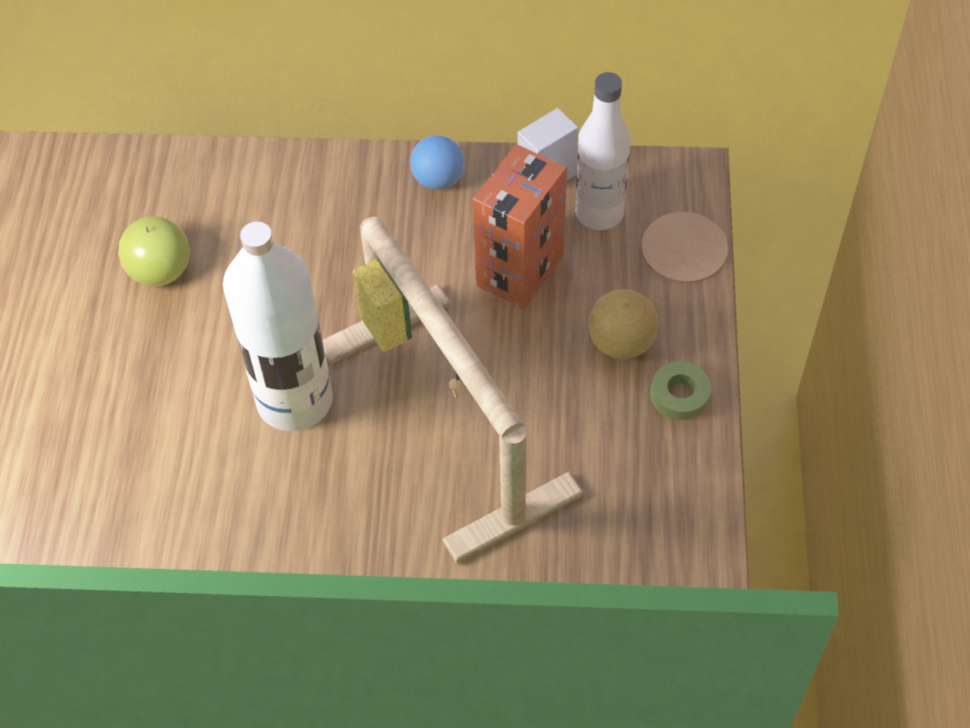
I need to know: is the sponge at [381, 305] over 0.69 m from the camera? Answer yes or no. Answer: yes
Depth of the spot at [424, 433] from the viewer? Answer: 1.77 m
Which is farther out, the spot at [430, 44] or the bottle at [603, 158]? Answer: the spot at [430, 44]
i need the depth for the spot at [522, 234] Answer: 1.74 m
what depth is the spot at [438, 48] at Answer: 2.92 m
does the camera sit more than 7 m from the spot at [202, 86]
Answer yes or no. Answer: no
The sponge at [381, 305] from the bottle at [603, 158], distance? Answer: 0.33 m
